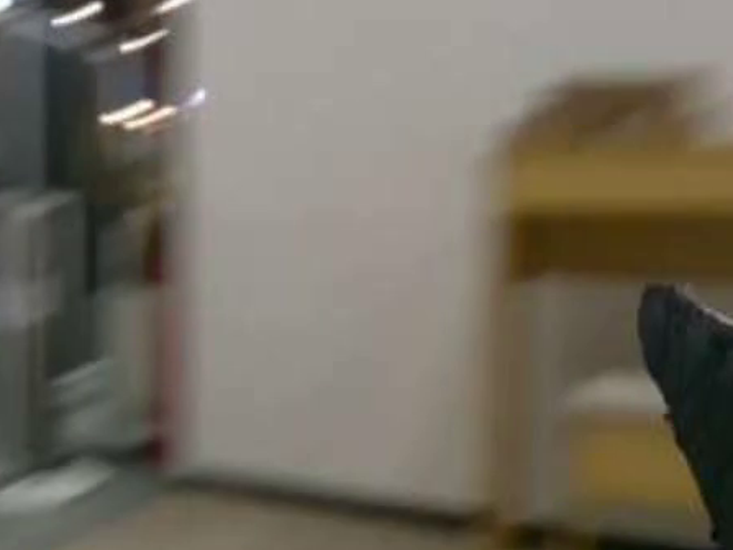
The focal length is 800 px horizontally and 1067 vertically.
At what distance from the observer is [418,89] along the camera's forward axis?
226.2cm

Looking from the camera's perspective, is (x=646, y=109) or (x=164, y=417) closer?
(x=646, y=109)

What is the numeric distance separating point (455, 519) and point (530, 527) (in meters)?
0.202

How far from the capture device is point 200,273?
2.479m

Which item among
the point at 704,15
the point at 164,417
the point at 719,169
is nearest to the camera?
the point at 719,169

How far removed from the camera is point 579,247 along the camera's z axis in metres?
2.040

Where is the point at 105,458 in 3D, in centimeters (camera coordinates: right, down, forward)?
(-95.0, 50.0, 279.6)

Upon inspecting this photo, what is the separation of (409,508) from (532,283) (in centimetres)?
57.6

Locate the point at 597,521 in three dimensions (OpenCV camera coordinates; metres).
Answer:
(0.577, 0.468, 2.095)

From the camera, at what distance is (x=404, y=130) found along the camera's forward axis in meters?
2.275

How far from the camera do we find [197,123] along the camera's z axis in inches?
97.44

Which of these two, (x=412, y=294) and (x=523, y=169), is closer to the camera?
(x=523, y=169)

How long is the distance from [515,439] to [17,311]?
5.172 feet

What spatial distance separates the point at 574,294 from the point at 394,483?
62.2cm

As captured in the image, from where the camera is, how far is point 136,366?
2.868m

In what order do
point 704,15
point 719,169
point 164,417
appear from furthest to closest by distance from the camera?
point 164,417 → point 704,15 → point 719,169

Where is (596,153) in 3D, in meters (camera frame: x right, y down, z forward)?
(0.466, -0.187, 1.736)

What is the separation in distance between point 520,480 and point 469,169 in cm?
63.8

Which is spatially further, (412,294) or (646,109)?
(412,294)

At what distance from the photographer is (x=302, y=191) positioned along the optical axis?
7.773 feet

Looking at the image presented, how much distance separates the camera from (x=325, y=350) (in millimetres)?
2349

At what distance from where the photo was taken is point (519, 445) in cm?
217.7

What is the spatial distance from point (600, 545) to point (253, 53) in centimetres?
142.5
